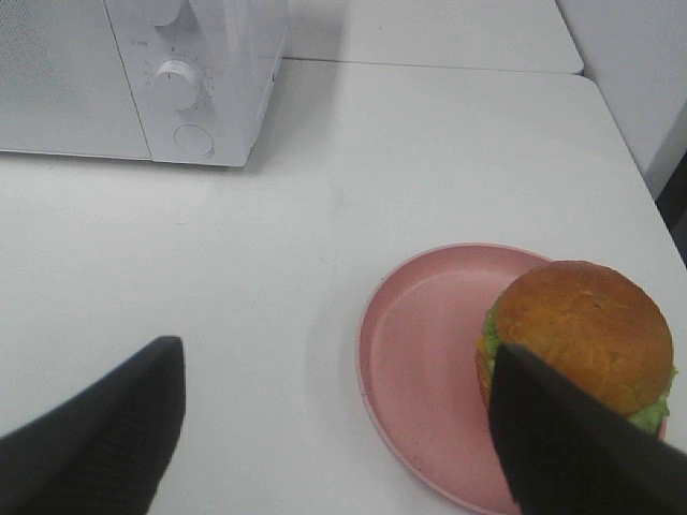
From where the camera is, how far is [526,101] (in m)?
0.635

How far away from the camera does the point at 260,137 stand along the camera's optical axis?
574mm

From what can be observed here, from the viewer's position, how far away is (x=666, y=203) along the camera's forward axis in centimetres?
55.5

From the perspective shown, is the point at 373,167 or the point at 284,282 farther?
the point at 373,167

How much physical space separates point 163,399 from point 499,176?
48.7cm

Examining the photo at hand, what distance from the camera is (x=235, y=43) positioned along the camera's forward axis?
442 mm

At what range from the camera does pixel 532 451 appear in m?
0.102

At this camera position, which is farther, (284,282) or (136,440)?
(284,282)

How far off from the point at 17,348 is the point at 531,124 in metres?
0.535

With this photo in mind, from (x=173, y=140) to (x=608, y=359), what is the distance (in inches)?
15.59

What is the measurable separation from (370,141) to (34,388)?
37.7 centimetres

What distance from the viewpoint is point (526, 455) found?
0.105m

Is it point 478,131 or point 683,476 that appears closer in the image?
point 683,476

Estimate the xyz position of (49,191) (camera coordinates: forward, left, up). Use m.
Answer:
(0.510, 0.277, 0.044)

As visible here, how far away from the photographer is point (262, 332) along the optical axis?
0.408 m

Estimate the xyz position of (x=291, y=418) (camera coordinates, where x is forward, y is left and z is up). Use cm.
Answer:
(36.2, 3.5, -12.2)

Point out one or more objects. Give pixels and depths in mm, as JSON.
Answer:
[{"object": "shallow pink dish", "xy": [420, 343], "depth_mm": 404}, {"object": "burger", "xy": [580, 321], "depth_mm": 299}]

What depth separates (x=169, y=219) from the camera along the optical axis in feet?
1.603
